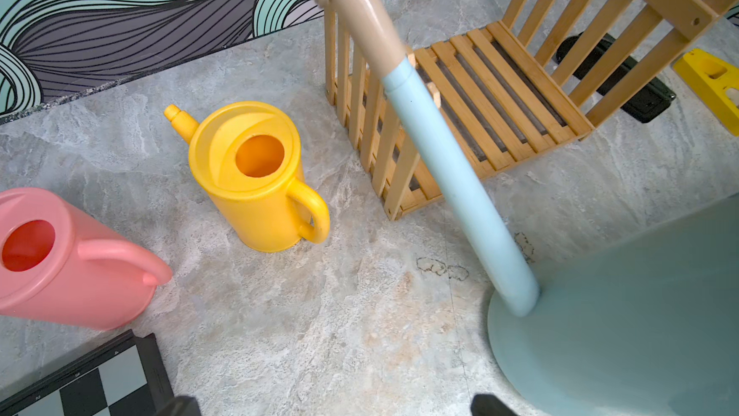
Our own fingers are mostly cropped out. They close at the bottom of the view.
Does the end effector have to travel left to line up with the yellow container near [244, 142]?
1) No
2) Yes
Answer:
2)
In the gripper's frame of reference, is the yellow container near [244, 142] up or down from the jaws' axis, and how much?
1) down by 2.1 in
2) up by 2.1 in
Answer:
2)
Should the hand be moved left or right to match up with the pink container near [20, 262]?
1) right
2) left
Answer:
2)
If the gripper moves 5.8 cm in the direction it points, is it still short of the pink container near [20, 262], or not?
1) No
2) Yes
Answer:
2)
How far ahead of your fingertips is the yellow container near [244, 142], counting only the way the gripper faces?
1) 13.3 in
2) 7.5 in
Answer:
2)
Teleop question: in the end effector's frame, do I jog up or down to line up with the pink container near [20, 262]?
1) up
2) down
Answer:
2)
